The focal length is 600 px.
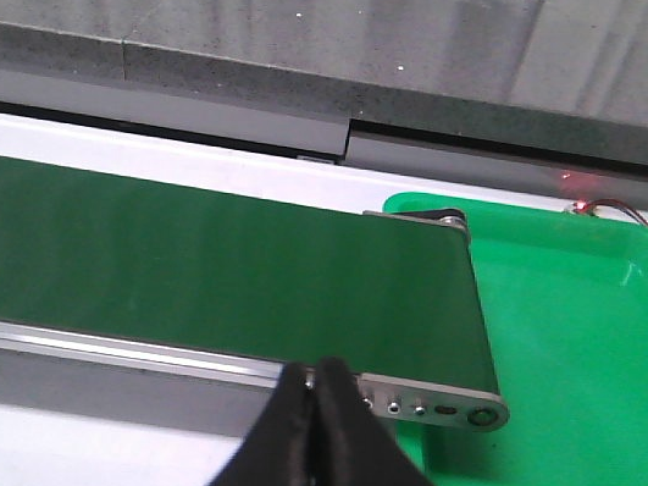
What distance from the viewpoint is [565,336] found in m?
0.467

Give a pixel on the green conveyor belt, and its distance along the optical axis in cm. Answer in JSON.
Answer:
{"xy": [171, 259], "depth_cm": 36.7}

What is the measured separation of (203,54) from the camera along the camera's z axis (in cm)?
56.0

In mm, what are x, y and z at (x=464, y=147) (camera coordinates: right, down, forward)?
(143, -98, 617)

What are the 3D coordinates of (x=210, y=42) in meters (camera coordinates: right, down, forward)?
(-0.111, -0.195, 0.585)

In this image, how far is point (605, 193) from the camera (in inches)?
24.88

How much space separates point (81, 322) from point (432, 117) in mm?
389

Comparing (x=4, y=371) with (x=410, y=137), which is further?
(x=410, y=137)

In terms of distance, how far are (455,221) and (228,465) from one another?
385mm

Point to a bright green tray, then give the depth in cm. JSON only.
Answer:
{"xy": [585, 369], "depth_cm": 44.1}

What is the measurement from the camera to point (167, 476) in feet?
1.090

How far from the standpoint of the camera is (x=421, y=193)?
21.27 inches

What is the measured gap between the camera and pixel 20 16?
0.565 m

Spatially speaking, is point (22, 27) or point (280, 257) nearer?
point (280, 257)

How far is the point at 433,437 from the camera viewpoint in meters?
0.374

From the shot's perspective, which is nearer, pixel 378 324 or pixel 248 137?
pixel 378 324

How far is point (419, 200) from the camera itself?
0.531 meters

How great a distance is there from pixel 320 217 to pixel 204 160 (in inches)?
8.70

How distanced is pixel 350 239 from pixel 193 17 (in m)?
0.360
